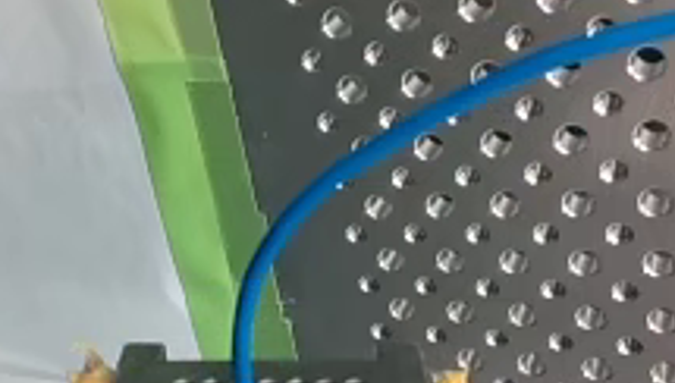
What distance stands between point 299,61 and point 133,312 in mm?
143

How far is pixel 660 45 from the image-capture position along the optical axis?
0.804ft

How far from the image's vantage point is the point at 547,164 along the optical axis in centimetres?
27.3

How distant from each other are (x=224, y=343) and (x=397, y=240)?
0.306 ft

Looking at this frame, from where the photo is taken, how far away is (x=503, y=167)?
278 millimetres

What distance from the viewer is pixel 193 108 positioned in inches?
12.05

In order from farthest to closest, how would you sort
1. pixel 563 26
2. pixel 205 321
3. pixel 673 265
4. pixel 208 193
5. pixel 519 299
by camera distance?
pixel 205 321 → pixel 208 193 → pixel 519 299 → pixel 673 265 → pixel 563 26

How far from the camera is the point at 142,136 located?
32.1 cm

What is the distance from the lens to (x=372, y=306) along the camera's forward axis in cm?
32.2

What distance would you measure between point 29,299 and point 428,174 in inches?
8.23

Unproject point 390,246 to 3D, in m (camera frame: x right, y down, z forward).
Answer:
(0.017, 0.018, 0.306)

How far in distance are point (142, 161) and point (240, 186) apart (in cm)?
3.8

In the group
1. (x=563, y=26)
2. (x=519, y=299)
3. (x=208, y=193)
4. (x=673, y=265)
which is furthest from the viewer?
(x=208, y=193)

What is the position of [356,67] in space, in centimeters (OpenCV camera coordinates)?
(0.5, -3.6, 27.8)

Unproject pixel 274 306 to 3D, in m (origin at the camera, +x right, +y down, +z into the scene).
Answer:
(-0.023, 0.041, 0.339)

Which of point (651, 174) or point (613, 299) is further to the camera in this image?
point (613, 299)

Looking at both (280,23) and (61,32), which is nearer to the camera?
(280,23)

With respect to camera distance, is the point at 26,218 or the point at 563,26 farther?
the point at 26,218

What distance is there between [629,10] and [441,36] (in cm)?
4.8

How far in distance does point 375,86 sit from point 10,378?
27.2 centimetres

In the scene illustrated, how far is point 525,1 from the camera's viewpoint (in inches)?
9.90

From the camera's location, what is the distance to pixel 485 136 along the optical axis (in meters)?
0.275

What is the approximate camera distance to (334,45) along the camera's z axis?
0.277 metres
